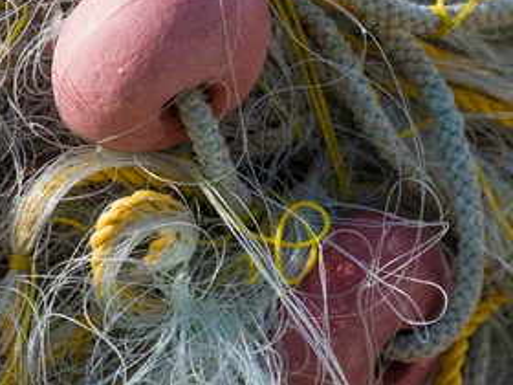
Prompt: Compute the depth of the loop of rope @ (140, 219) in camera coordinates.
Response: 86.5 centimeters

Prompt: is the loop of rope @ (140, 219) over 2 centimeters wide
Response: yes

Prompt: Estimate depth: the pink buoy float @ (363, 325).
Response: 88.8 centimeters

